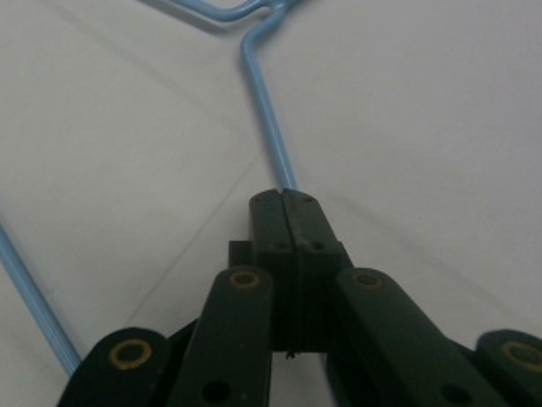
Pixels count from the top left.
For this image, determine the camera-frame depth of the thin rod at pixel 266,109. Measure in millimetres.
121 mm
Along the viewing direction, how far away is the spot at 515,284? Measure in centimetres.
11.2 cm
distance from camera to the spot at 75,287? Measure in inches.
4.2 in
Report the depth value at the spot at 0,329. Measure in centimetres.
10.4 cm
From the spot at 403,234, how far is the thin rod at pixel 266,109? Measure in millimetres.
58 mm
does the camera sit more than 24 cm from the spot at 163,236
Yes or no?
No
